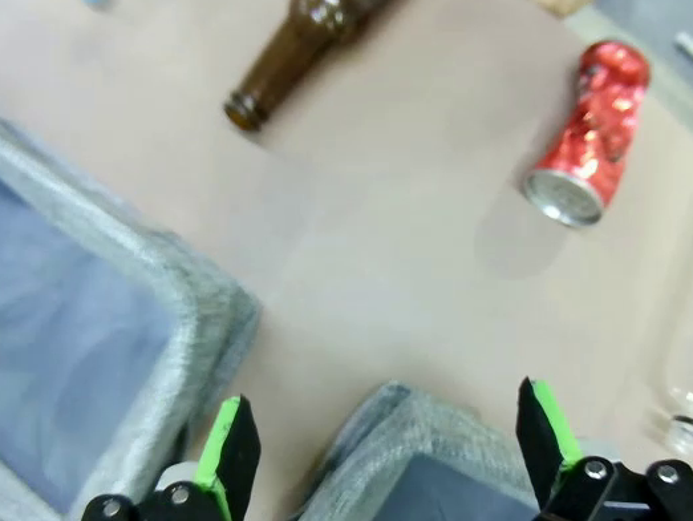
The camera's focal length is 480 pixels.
1. does the brown bottle at pixel (321, 32) sit further than 14 cm away from the lens
yes
2. does pixel (312, 55) sit further than 60 cm away from the lens
no
3. does pixel (663, 226) sit further than 50 cm away from the lens
no
4. does pixel (92, 154) sit further than 20 cm away from the lens
yes
5. does the dented red can at pixel (588, 132) sit further than 16 cm away from the lens
yes
6. does the grey basket at pixel (356, 480) sit further than 25 cm away from the lens
no
7. From the viewpoint of this shot, is pixel (680, 129) under 78 cm away?
yes
8. Camera-to-pixel (306, 395) range (cm)? Answer in a sentence.
The picture puts pixel (306, 395) at a depth of 26.9 cm.
